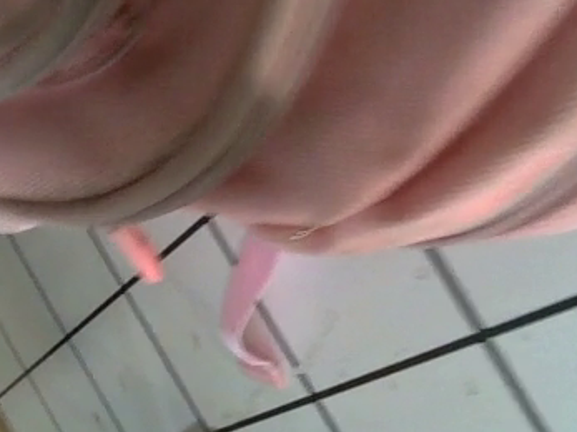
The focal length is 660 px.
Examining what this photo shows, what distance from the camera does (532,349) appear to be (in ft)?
0.742

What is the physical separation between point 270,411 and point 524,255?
167mm

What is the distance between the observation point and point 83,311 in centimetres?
42.7

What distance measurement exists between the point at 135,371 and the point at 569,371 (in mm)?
271

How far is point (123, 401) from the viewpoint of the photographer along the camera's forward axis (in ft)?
1.411

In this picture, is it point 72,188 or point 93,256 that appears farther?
point 93,256

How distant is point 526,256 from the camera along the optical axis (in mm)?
218

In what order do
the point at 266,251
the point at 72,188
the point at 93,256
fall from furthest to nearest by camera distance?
the point at 93,256
the point at 266,251
the point at 72,188

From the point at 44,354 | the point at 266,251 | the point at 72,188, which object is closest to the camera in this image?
the point at 72,188

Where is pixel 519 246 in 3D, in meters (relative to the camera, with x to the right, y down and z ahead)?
(0.076, 0.010, 0.218)

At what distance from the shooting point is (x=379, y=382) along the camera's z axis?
0.276 m

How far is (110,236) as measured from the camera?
37.8 cm

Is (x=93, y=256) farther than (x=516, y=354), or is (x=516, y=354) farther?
(x=93, y=256)

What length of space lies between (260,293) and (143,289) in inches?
3.76

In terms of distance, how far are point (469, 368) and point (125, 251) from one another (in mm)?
208

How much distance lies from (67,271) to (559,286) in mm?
315

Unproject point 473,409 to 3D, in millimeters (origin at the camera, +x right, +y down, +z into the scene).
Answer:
(71, 74, 250)

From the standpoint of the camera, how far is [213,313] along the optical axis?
13.20 inches

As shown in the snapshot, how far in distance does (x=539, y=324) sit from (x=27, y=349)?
0.415 metres

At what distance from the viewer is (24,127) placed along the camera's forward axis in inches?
4.99

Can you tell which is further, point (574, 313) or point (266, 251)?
point (266, 251)

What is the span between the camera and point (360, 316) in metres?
0.272

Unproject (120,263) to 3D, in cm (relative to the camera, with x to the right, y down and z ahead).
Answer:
(-9.8, 2.8, 38.1)
